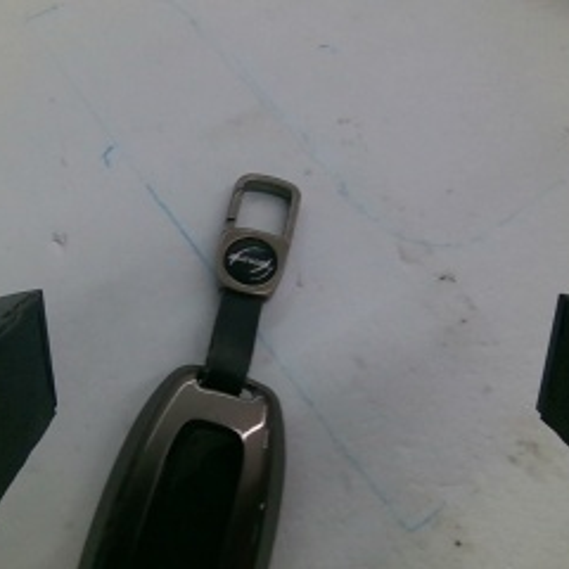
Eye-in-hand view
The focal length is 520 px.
Taking the key tag at 186,515 as the starting point, is the carabiner clip at 252,250 up or down in the frame?
Answer: Up
I need to know whether the carabiner clip at 252,250 is narrow enough for fingers that open to 0.84 centimetres. Is it?
Answer: No
To sit in the horizontal centre of the image, should the key tag at 186,515 move right or left?
Answer: Right
